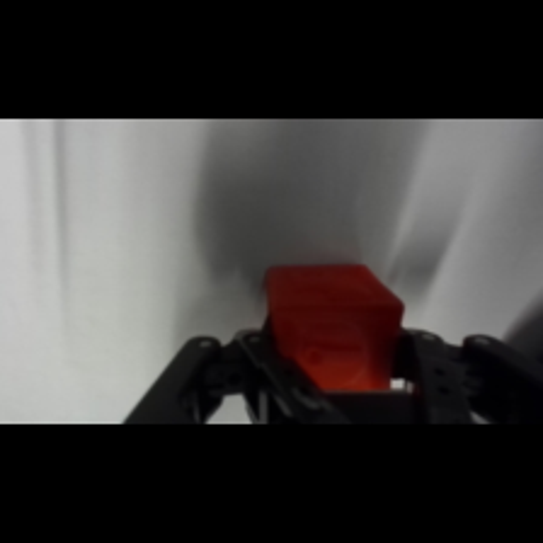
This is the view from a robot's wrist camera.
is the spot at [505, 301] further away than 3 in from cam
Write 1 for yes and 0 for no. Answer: 1
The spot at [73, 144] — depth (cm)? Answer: 14.5 cm
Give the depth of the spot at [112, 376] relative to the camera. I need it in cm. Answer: 19.3 cm
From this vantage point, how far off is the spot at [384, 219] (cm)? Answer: 15.6 cm
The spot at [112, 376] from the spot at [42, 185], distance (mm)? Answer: 122 mm
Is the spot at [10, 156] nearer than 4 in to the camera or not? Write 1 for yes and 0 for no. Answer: 0
